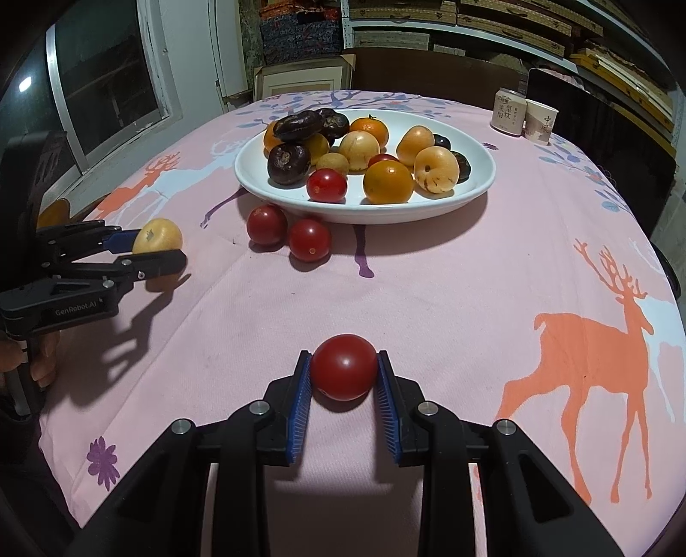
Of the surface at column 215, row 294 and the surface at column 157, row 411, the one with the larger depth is the surface at column 215, row 294.
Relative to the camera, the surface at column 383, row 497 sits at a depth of 89 millimetres.
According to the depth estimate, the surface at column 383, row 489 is 92 millimetres from the camera.
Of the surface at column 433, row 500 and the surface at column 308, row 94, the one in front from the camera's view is the surface at column 433, row 500.
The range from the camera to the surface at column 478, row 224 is 196 millimetres.
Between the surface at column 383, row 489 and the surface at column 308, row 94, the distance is 768 millimetres.
